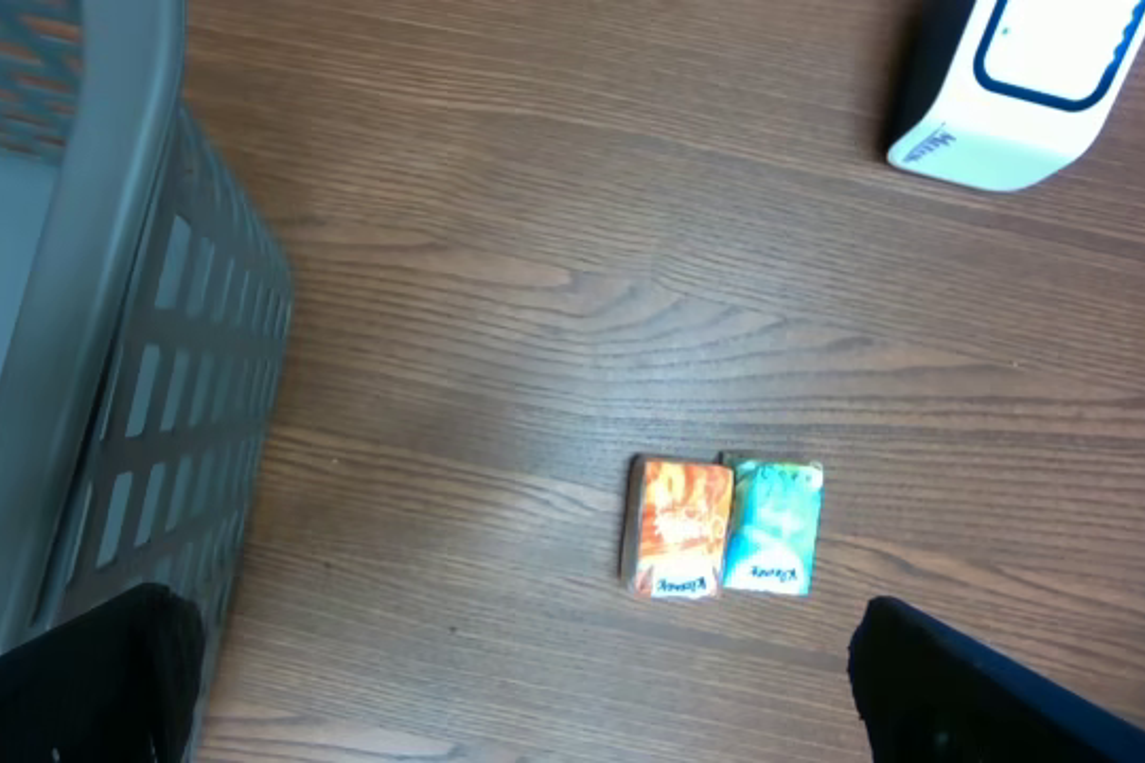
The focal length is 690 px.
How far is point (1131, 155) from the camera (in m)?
0.424
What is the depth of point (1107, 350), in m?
0.421
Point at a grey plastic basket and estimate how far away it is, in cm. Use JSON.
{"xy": [64, 272], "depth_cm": 11.6}
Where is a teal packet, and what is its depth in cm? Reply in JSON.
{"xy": [777, 499], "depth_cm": 37.7}
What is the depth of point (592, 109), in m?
0.411
